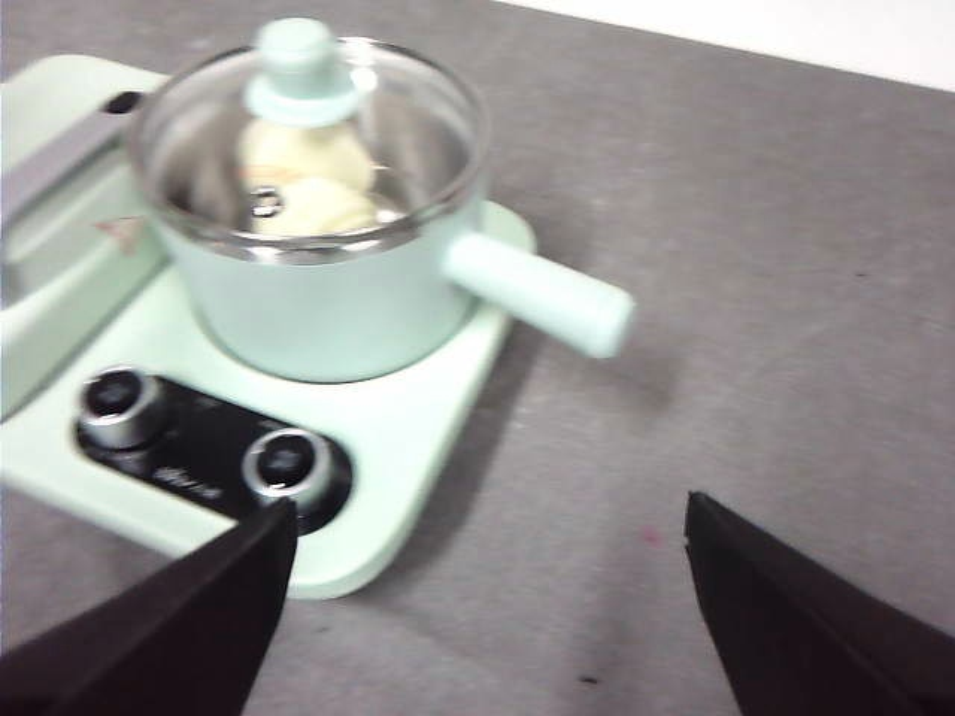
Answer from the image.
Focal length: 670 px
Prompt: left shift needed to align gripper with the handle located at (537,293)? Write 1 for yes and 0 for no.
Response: 0

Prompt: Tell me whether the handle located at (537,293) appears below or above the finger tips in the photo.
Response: above

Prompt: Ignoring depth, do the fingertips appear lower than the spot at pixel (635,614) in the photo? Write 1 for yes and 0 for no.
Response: 0

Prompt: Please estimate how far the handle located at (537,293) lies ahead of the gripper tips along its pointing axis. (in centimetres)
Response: about 16.8 cm

